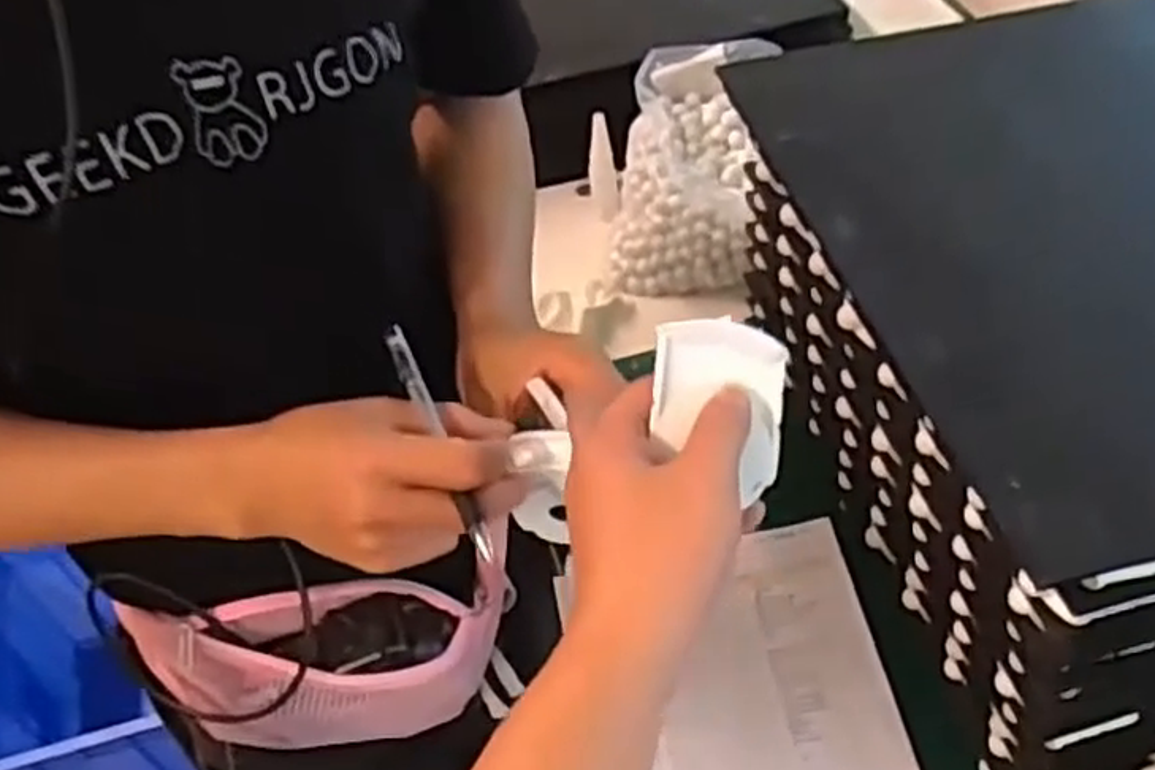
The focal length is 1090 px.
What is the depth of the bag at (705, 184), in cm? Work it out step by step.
Edges: (714, 43), (675, 296)
Actual size ≈ 24.6 cm
Size in pixels = √((714 - 675)² + (296 - 43)²) = 256 px
Depth = focal length × actual size / size in pixels = 1090 × 24.6 / 256 = 104.7 cm
